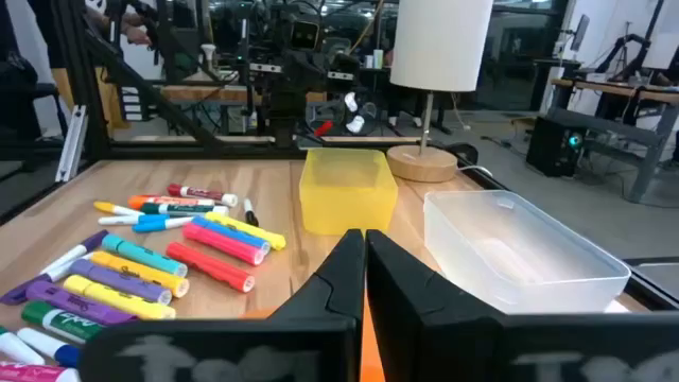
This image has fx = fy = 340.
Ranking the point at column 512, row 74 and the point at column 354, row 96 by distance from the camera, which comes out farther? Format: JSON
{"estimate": "point at column 512, row 74"}

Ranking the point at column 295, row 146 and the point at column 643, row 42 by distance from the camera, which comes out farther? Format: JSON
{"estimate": "point at column 643, row 42"}

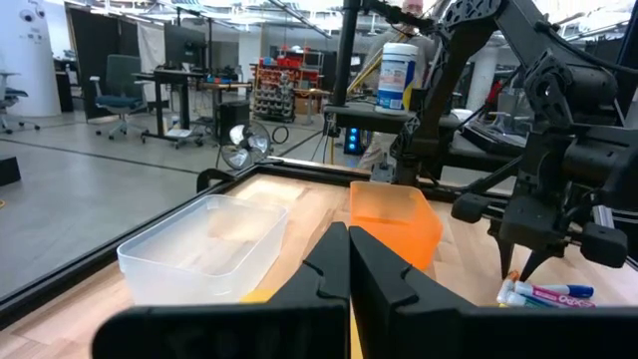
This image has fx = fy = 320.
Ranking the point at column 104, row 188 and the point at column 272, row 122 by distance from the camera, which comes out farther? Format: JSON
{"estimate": "point at column 272, row 122"}

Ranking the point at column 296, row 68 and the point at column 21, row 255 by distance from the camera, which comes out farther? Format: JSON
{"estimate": "point at column 296, row 68"}

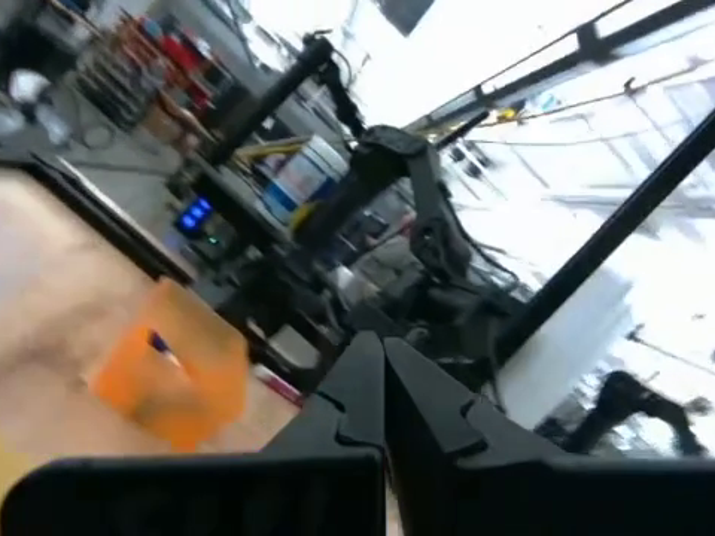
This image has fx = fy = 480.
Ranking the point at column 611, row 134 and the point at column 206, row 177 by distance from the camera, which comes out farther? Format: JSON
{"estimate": "point at column 611, row 134"}

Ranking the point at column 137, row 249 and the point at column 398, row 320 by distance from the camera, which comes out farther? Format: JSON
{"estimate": "point at column 137, row 249"}

